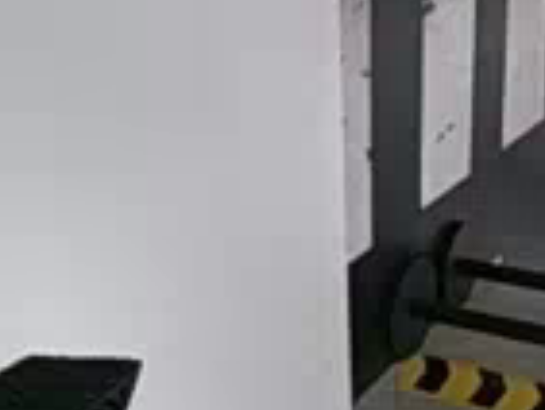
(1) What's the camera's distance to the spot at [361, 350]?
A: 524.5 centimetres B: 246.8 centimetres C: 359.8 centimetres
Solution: B
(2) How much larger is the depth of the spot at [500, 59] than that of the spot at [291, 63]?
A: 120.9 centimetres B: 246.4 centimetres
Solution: B
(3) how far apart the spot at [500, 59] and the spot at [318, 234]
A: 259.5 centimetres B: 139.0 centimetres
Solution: A
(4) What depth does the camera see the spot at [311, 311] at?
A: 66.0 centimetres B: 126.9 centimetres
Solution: A
